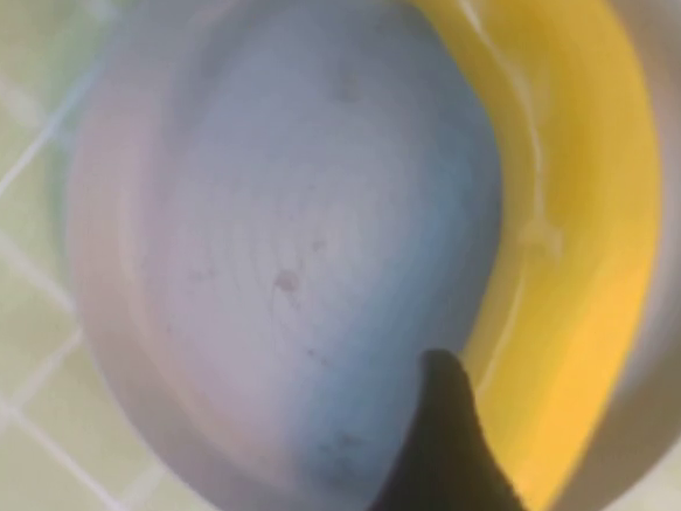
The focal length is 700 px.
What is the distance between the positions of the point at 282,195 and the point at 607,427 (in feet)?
0.393

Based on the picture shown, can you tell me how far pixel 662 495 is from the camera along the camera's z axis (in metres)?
0.218

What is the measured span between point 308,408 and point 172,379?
0.143 ft

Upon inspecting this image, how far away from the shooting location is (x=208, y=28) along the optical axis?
21.3 cm

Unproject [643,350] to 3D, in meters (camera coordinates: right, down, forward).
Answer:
(0.089, 0.028, 0.209)

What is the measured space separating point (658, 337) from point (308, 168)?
11.5cm

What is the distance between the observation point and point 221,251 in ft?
0.717

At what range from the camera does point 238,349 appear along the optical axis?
22.0 cm

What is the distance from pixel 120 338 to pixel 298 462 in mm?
67

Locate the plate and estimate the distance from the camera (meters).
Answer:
(276, 235), 0.218 meters

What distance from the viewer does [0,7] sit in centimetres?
21.8

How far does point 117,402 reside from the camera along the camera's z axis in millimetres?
218

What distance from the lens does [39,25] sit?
0.716 ft

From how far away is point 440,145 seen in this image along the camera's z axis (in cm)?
21.5

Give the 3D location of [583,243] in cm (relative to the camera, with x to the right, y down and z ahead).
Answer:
(6.0, -0.3, 17.4)

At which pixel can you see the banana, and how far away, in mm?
[578, 211], 175 mm
